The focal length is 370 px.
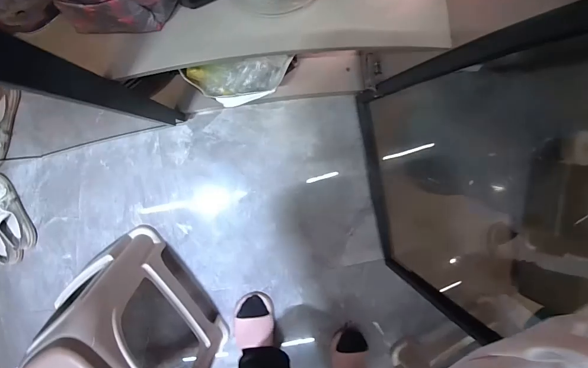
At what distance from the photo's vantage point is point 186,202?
833mm

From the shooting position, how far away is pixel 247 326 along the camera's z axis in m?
0.82

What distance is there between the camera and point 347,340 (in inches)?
34.08

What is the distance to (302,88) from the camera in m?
0.78

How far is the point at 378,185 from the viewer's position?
85.8 centimetres

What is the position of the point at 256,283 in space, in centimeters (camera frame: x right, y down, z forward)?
(-9.8, 23.9, 86.6)

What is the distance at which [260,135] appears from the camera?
33.10 inches

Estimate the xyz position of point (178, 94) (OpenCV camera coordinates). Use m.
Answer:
(-0.272, -0.203, 0.795)

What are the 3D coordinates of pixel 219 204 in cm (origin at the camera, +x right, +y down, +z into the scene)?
(-17.7, 4.6, 84.7)

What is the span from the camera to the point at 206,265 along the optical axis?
2.808ft

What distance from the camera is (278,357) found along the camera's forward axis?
79.5 cm

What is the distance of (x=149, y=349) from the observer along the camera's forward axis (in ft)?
2.73

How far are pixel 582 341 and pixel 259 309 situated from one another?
778mm
